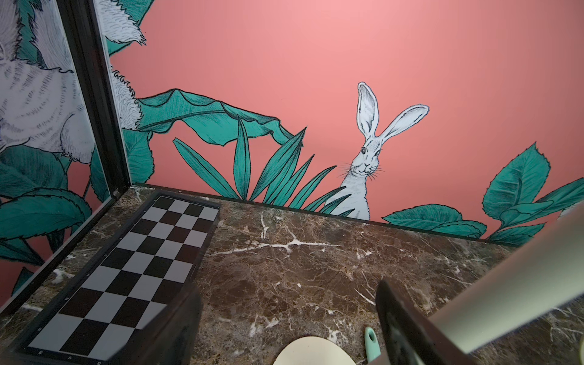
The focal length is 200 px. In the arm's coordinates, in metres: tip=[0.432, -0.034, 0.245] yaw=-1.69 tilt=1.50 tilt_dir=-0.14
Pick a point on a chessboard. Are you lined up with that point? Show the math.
Chessboard: at (132, 278)
Spot straight below the gripper: below the image
Offset right in the image ≈ -0.157 m
Offset up in the image ≈ 0.107 m
Image right, in the arm's axes = (cos(yaw), sin(yaw)) = (cos(-1.69), sin(-1.69)) = (-0.119, -0.993)
Image up, in the arm's axes = (-sin(yaw), cos(yaw)) = (0.993, -0.119)
Move = offset right × image right + offset up × image up = -0.157 × (-0.119, -0.993) + 0.107 × (0.993, -0.119) = (0.125, 0.143) m
Target = tip + move = (0.432, -0.034) + (0.125, 0.143) = (0.557, 0.109) m
Distance to move = √(0.125² + 0.143²) = 0.190 m
Lined up (within 0.02 m)? 0.190 ≥ 0.02, so no
